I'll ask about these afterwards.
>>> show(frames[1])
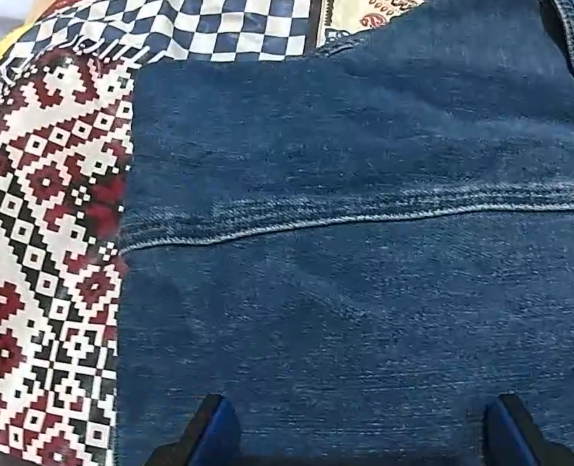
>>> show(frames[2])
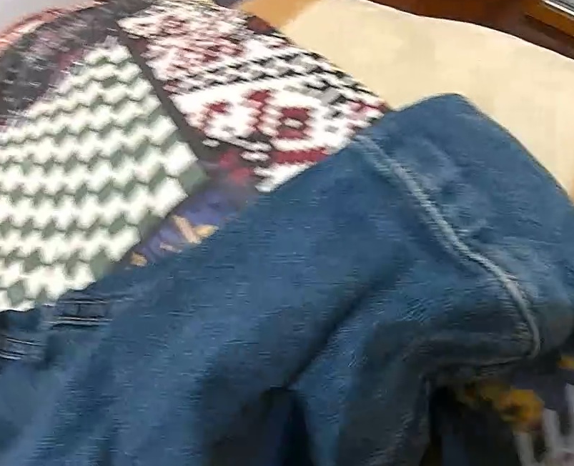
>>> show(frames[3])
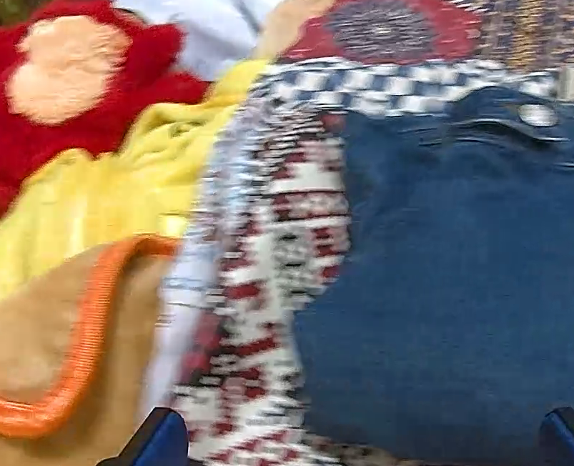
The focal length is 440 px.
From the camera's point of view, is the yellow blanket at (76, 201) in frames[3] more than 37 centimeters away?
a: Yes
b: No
b
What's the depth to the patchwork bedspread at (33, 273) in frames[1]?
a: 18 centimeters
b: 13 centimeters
a
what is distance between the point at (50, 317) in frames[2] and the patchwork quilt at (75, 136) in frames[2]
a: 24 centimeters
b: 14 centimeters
b
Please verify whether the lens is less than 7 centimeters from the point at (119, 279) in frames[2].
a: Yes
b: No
b
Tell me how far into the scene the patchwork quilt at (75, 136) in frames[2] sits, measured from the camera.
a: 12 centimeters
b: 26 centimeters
b
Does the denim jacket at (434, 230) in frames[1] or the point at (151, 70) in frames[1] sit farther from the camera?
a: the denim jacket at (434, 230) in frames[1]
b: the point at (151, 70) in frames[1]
b
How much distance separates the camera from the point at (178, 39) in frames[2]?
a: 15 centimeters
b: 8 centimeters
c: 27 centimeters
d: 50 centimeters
c
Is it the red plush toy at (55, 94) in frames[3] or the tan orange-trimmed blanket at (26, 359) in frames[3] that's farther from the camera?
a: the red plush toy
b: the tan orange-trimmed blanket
a
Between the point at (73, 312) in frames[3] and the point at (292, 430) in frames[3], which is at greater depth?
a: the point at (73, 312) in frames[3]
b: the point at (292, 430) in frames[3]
b
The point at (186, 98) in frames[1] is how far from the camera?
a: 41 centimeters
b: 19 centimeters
b
